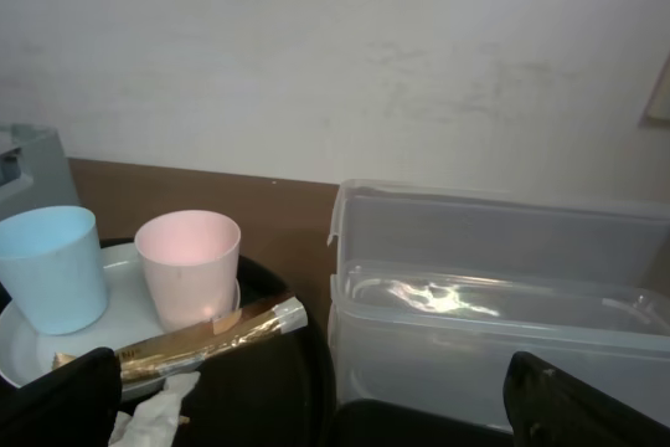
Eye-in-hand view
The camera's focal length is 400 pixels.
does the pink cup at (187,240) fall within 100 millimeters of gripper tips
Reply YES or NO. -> NO
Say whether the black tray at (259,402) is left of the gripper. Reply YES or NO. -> YES
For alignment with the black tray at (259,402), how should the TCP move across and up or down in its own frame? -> Move 3.6 centimeters to the left and 15.7 centimeters down.
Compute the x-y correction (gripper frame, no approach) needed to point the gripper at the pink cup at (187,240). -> The sideways and vertical offset from the gripper's axis to the pink cup at (187,240) is 10.3 centimeters to the left and 8.0 centimeters down.
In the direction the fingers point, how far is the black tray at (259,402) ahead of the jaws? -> 12.8 centimeters or so.
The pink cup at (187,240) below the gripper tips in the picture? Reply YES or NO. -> NO.
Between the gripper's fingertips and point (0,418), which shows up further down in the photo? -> Point (0,418) is further down in the photo.
